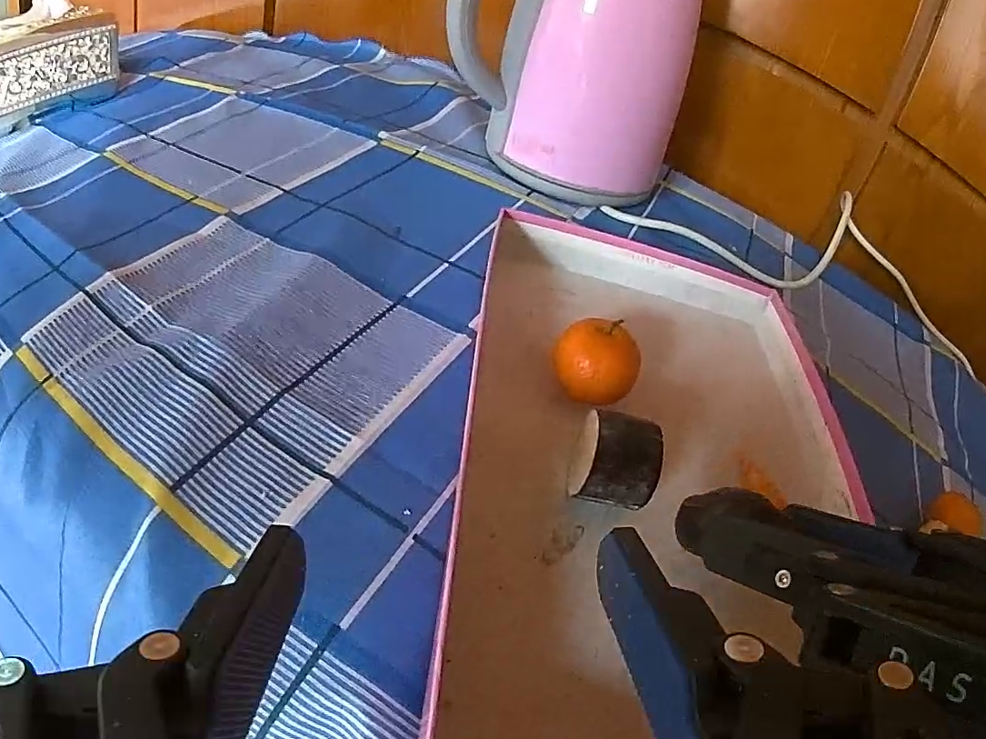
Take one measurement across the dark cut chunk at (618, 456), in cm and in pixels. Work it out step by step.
Real size ≈ 3.3 cm
Opposite edges: (604, 503), (631, 416)
Size in the image = sqrt((631 - 604)^2 + (503 - 416)^2) = 91 px
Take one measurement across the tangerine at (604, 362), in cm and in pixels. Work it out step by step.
Real size ≈ 4.0 cm
Opposite edges: (552, 362), (642, 362)
Size in the image = 642 - 552 = 90 px
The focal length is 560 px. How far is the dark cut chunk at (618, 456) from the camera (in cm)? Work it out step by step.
Depth = focal length * real size / size in the image = 560 * 3.3 / 91 = 20.3 cm
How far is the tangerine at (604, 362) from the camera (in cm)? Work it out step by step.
Depth = focal length * real size / size in the image = 560 * 4.0 / 90 = 24.9 cm
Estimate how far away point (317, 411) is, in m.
0.222
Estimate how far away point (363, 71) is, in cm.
55.4
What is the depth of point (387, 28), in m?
0.592
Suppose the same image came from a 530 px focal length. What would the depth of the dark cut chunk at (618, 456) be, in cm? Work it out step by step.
Depth = focal length * real size / size in the image = 530 * 3.3 / 91 = 19.2 cm
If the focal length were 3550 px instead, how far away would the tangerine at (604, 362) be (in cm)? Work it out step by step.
Depth = focal length * real size / size in the image = 3550 * 4.0 / 90 = 157.8 cm
